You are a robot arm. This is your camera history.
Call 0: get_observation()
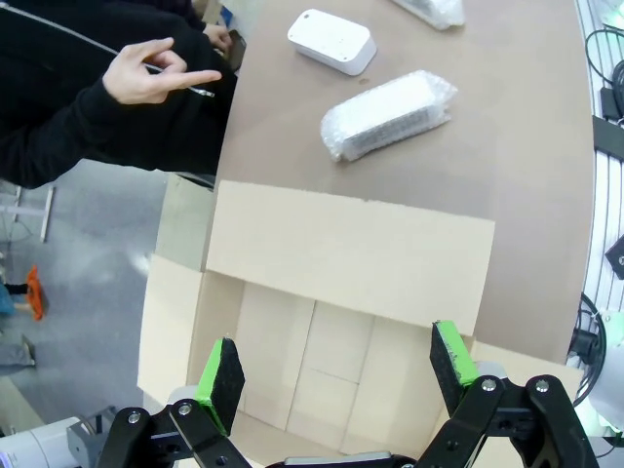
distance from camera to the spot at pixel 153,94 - 41.6 centimeters
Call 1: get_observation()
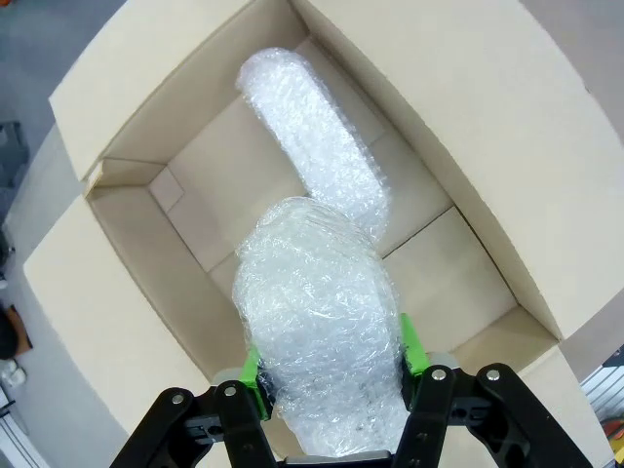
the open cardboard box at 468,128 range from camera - 20.4 centimeters
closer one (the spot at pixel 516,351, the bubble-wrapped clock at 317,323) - the bubble-wrapped clock at 317,323
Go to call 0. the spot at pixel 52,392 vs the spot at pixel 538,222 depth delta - 193.6 centimeters
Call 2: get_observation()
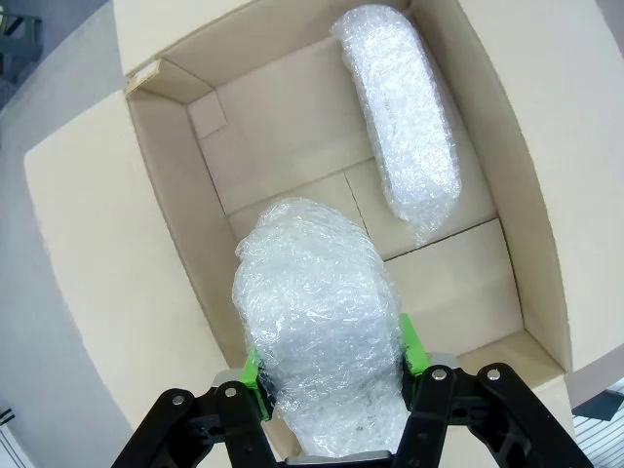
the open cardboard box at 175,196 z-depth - 26.6 centimeters
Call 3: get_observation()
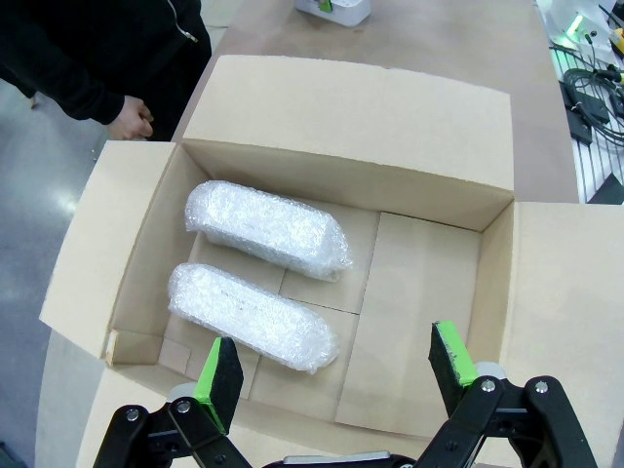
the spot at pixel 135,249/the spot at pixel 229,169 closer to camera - the spot at pixel 135,249
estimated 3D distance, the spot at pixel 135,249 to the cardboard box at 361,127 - 25.4 centimeters
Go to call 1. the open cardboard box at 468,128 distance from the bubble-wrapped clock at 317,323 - 16.6 centimeters
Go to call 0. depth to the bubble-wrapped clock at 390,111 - 41.1 centimeters
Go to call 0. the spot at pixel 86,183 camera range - 220.3 centimeters
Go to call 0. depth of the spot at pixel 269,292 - 53.7 centimeters
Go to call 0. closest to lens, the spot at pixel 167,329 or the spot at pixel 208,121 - the spot at pixel 167,329
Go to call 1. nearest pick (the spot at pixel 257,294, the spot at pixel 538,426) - the spot at pixel 538,426
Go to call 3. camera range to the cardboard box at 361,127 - 32.9 centimeters
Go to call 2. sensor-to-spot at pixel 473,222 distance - 30.5 centimeters
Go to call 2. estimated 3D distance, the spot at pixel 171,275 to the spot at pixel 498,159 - 26.8 centimeters
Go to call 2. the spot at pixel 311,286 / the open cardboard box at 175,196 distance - 19.0 centimeters
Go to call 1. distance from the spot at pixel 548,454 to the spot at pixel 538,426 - 1.1 centimeters
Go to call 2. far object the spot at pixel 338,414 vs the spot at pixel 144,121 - the spot at pixel 144,121
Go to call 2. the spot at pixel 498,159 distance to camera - 24.9 centimeters
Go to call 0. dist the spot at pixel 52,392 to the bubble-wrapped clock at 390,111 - 345.7 centimeters
